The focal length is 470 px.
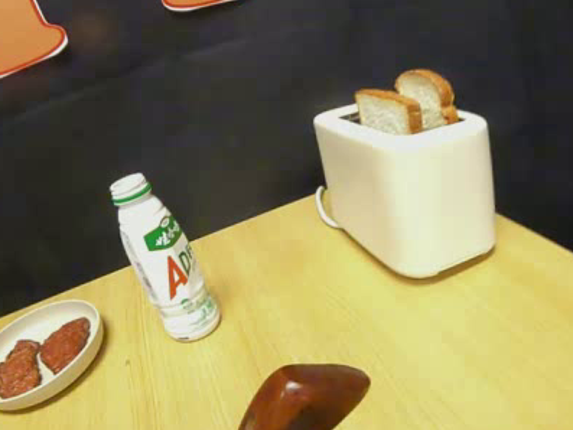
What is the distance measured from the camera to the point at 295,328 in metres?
0.442

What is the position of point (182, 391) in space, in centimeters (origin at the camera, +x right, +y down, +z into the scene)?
(-9.6, 18.5, 39.0)

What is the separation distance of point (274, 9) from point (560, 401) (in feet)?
2.368

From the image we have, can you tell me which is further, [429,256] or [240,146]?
[240,146]

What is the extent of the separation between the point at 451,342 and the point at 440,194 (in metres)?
0.150

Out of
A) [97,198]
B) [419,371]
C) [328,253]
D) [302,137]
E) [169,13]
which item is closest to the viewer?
[419,371]

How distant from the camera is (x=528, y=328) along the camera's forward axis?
34.7 cm

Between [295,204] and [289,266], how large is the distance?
212 mm

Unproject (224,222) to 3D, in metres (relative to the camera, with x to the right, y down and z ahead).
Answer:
(-0.110, 0.015, 0.814)

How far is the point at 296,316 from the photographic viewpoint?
1.513 ft

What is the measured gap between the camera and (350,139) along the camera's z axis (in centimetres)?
45.7

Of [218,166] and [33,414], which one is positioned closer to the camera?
[33,414]

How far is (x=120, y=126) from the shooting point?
69.9 cm

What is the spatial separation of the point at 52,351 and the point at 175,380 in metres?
0.195

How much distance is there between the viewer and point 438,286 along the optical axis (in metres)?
0.441

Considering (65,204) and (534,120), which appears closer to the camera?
(65,204)

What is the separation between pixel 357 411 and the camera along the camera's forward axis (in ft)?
1.043

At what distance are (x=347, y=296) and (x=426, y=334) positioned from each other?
111 millimetres

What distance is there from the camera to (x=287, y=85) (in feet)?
2.479

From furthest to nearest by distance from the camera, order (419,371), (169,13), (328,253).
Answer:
(169,13)
(328,253)
(419,371)

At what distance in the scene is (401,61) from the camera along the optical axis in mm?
794

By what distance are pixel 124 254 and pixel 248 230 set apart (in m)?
0.243

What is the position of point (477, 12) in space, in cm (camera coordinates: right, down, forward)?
(38.1, -46.8, 78.6)
